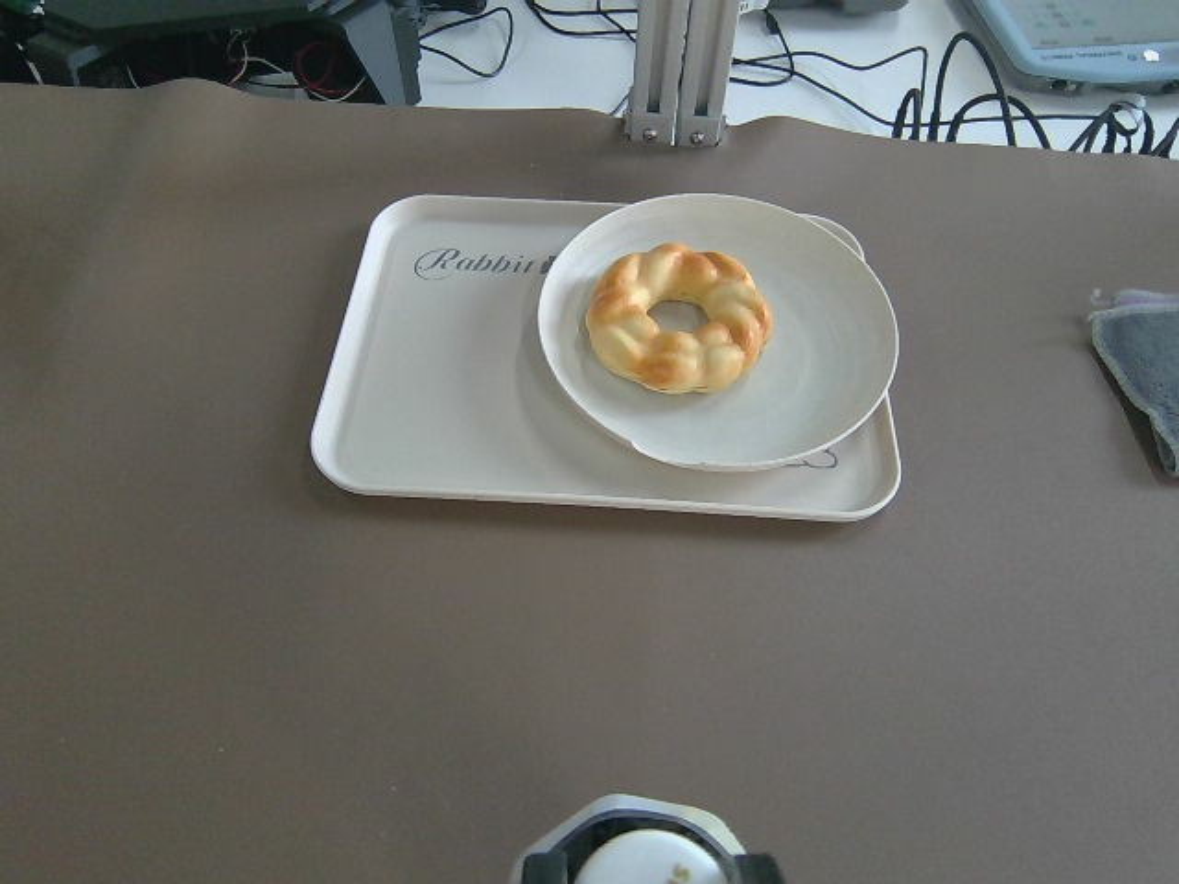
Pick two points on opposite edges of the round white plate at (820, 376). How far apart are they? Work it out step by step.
Real size ≈ 20.6 cm
Edges: (540, 333), (896, 333)
Size in pixels = 896 - 540 = 356 px
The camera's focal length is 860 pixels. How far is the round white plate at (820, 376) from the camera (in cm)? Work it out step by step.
Depth = focal length × real size / size in pixels = 860 × 20.6 / 356 = 49.8 cm
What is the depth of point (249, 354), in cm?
49.3
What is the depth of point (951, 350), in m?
0.510
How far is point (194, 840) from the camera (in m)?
0.346
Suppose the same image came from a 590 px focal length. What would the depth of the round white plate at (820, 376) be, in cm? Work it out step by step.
Depth = focal length × real size / size in pixels = 590 × 20.6 / 356 = 34.1 cm
